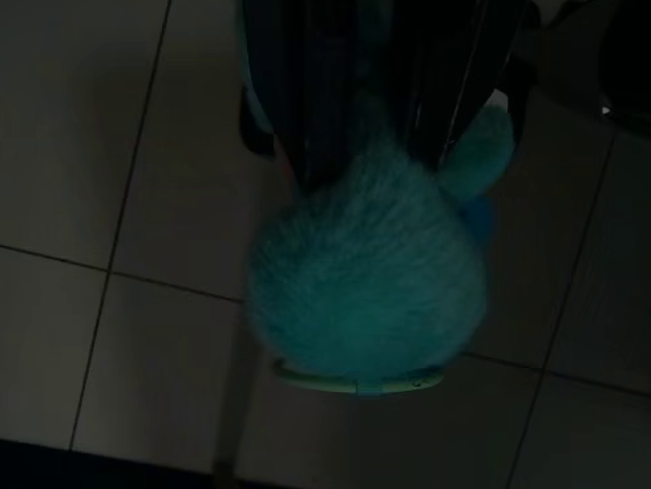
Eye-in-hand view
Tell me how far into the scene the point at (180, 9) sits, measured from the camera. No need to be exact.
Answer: About 63 centimeters from the camera.
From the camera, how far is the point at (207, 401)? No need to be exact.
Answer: Around 70 centimeters.
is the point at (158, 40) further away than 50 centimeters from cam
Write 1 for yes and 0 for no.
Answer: 1
